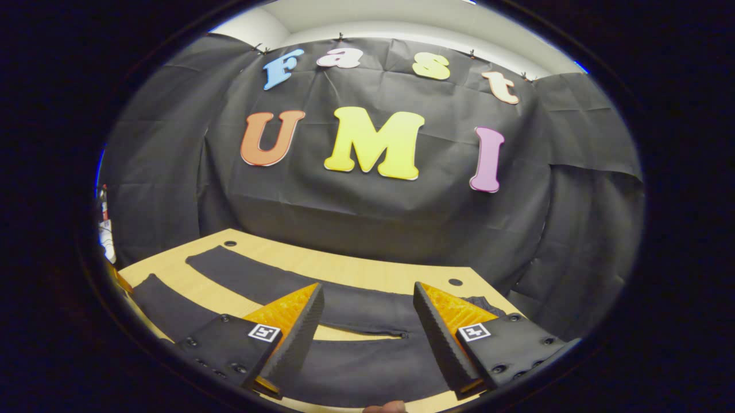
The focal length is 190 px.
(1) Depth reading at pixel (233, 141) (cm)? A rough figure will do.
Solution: 62 cm
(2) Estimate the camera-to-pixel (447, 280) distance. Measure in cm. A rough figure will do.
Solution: 55 cm
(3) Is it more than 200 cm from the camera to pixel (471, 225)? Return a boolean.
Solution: false
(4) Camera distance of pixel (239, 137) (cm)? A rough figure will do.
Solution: 63 cm
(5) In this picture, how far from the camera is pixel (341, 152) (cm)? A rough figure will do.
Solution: 66 cm
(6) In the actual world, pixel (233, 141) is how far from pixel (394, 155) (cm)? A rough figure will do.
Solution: 72 cm
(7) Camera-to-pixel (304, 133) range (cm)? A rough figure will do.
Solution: 66 cm
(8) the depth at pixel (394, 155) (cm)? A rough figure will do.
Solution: 64 cm
